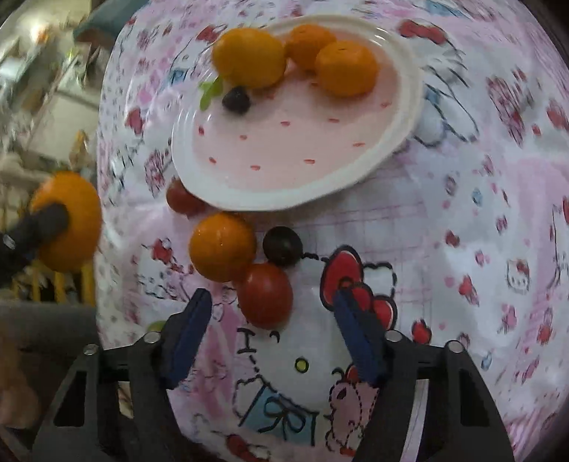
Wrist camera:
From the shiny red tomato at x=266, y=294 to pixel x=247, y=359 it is 5.1 cm.
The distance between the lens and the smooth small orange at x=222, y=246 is 12.4 cm.
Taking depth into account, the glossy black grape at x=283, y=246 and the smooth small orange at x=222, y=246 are 3.4 cm apart.
